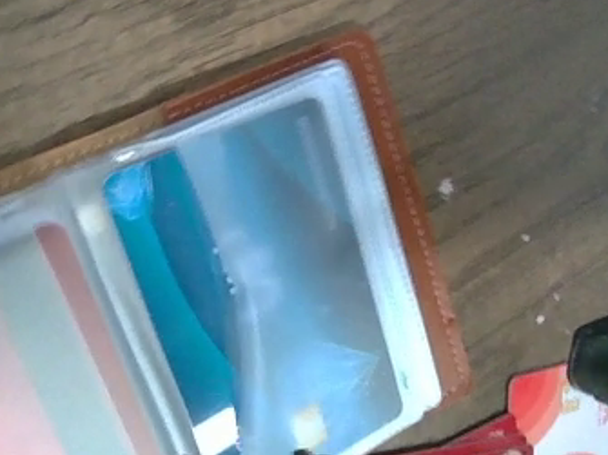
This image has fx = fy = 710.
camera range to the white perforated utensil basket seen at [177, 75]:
No white perforated utensil basket in view.
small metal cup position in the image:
No small metal cup in view.
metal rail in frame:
No.
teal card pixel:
[186, 298]
